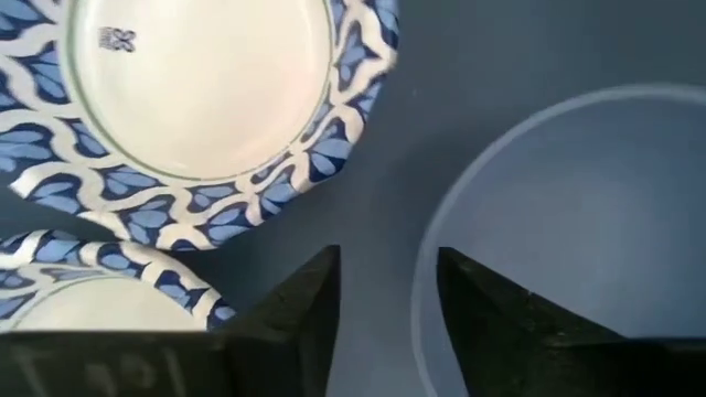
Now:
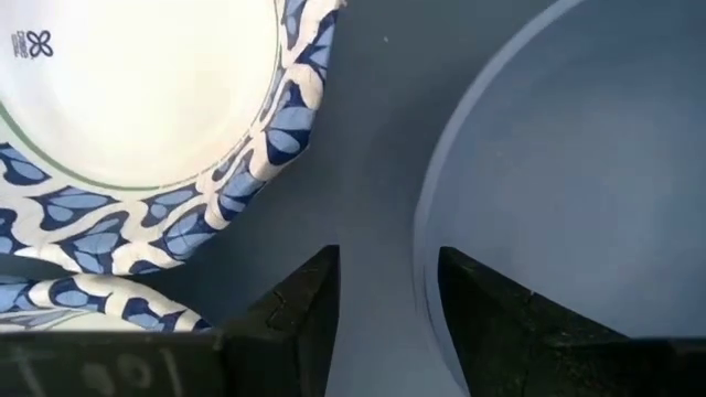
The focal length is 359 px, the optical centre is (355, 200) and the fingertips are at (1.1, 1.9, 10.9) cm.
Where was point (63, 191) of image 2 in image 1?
[119, 168]
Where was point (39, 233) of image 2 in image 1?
[99, 201]
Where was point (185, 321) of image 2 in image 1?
[208, 297]
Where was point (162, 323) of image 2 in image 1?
[188, 296]
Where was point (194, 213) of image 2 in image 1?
[236, 208]
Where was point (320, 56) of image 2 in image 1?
[366, 104]
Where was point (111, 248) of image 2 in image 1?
[161, 225]
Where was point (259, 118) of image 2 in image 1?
[300, 139]
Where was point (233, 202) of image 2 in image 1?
[272, 205]
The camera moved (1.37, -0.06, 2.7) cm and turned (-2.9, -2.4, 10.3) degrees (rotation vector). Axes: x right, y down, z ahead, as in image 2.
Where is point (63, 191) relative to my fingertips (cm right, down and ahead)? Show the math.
Match in image 1: (119, 168)
Lens distortion: small
With the camera's turn undone = (119, 168) rotated by (2.9, 2.4, -10.3) degrees = (136, 191)
Parallax in x = 136 - 63 = 73 px
Pixels from centre = 136 - 355 = -219 px
Depth = (focal length · move right - pixels from centre · move ahead) / parallax = (359 · 1.37 - (-219) · 2.7) / 73 = (491.83 - (-591.3)) / 73 = 1083.13 / 73 = 14.8 cm
Right of the camera ≈ -12.2 cm
Down from the camera ≈ -0.4 cm
Offset = (right, down, depth) - fingertips = (-12.2, -0.4, 14.8) - (1.1, 1.9, 10.9) = (-13.3, -2.3, 3.9) cm
Between the fingers? no
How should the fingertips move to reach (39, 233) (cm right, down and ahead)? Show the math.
Match in image 1: (99, 201)
Lens distortion: small
With the camera's turn undone = (99, 201) rotated by (2.9, 2.4, -10.3) degrees = (124, 226)
Parallax in x = 124 - 39 = 85 px
Pixels from centre = 124 - 355 = -231 px
Depth = (focal length · move right - pixels from centre · move ahead) / parallax = (359 · 1.37 - (-231) · 2.7) / 85 = (491.83 - (-623.7)) / 85 = 1115.53 / 85 = 13.1 cm
Right of the camera ≈ -11.7 cm
Down from the camera ≈ 1.2 cm
Offset = (right, down, depth) - fingertips = (-11.7, 1.2, 13.1) - (1.1, 1.9, 10.9) = (-12.8, -0.7, 2.2) cm
Between the fingers? no
